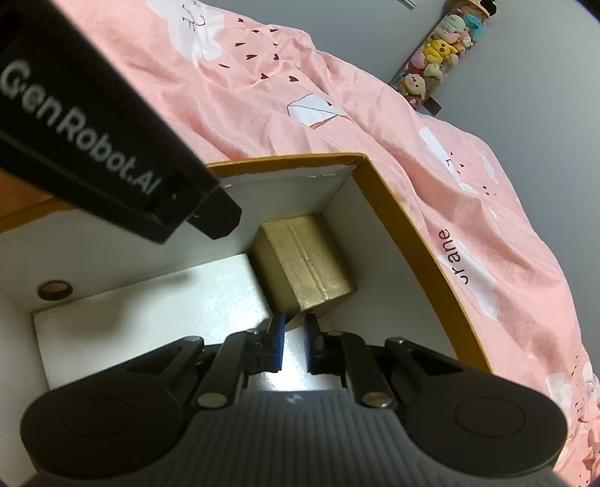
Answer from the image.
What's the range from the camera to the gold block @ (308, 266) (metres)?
The depth is 0.170 m.

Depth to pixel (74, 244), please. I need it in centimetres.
It's 9.5 cm away.

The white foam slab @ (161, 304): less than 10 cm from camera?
no

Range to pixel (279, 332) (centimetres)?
Its depth is about 11.1 cm.

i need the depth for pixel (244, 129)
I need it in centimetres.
It's about 22.4 cm away.

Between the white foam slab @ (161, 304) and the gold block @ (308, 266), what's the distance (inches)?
3.7 in

